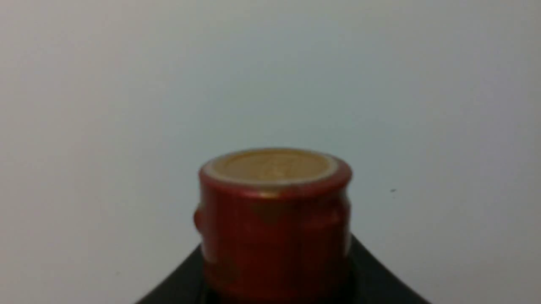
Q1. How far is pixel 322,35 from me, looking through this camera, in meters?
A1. 0.282 meters

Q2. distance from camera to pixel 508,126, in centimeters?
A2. 34.6 centimeters

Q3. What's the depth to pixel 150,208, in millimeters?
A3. 303 millimeters

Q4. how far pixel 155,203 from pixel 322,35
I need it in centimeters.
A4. 18.3 centimeters

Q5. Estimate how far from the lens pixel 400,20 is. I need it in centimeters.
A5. 29.4 centimeters

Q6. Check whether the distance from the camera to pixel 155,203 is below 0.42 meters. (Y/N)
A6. Y

